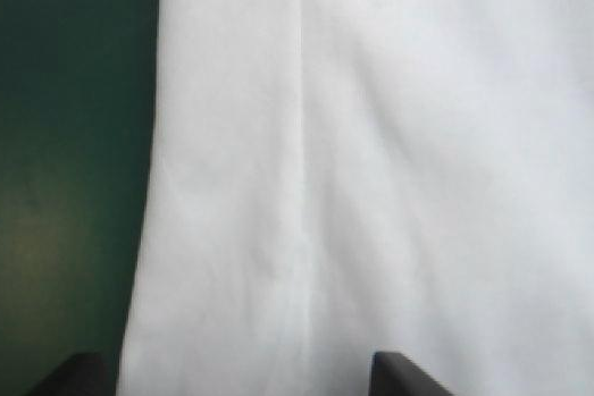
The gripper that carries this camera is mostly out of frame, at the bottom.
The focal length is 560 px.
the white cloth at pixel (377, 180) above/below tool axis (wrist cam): 0.036 m up.
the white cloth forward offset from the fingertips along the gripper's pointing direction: 0.038 m.
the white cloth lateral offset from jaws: 0.035 m to the right.
